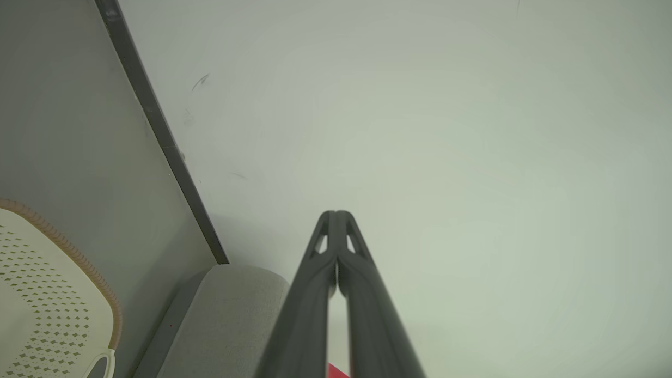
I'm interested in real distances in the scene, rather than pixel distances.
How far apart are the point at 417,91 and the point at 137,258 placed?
0.798m

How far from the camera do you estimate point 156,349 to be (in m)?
0.625

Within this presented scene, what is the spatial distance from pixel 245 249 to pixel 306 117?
0.519 m

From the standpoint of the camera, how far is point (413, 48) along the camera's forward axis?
1.620 ft

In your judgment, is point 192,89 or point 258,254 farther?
point 258,254

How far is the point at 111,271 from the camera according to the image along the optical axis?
0.602 meters

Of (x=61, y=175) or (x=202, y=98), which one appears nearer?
(x=61, y=175)

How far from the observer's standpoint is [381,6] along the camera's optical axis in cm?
46.6

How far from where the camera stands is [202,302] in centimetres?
72.1

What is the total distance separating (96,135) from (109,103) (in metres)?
0.092

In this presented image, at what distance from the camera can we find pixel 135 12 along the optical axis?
1.942 feet

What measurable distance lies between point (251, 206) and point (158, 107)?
356mm

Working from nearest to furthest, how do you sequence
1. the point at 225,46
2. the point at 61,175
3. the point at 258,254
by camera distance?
the point at 61,175 < the point at 225,46 < the point at 258,254

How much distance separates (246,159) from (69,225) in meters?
0.395

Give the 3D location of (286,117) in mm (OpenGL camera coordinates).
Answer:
(-116, 169, -635)

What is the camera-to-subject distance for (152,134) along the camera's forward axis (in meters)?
0.756

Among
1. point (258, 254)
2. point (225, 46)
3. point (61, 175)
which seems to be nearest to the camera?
point (61, 175)

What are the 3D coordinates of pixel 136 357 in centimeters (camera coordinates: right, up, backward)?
(-51.6, -43.5, -64.6)

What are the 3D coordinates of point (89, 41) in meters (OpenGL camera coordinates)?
(-0.544, 0.326, -0.570)

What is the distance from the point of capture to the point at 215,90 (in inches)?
26.18

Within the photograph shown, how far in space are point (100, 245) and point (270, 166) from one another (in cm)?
42.2

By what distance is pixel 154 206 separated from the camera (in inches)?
29.82

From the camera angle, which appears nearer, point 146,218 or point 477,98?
point 477,98
